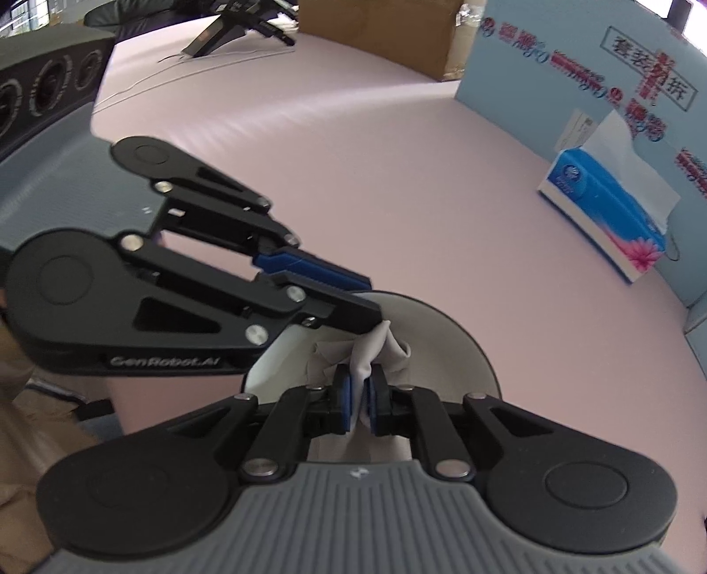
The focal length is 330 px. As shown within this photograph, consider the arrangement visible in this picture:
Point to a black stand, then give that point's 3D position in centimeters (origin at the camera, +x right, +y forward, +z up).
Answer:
[238, 26], at (-22.5, 44.2, 50.9)

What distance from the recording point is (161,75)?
16.08 inches

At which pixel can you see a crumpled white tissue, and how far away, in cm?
(375, 349), 13.8 cm

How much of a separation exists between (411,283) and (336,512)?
0.623ft

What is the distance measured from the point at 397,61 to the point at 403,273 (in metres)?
0.493

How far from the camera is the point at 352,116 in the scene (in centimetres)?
34.6

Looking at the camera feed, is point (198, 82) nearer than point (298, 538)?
No

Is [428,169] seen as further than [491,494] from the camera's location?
Yes

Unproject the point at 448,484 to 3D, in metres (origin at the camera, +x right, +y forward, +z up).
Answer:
(0.016, 0.050, -0.034)

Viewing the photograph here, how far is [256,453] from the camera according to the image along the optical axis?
61mm

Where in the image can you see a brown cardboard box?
(380, 26)

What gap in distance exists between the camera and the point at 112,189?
0.096 metres

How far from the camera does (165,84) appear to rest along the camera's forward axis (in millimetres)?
383

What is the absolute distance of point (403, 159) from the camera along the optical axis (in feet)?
1.009

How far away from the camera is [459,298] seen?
222 mm

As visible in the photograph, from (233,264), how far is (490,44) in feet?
1.432

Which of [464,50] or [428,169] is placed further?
[464,50]

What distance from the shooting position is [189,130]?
0.302 meters

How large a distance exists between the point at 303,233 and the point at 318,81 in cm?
31.0

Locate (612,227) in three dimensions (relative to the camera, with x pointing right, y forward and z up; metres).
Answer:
(0.260, 0.254, 0.067)
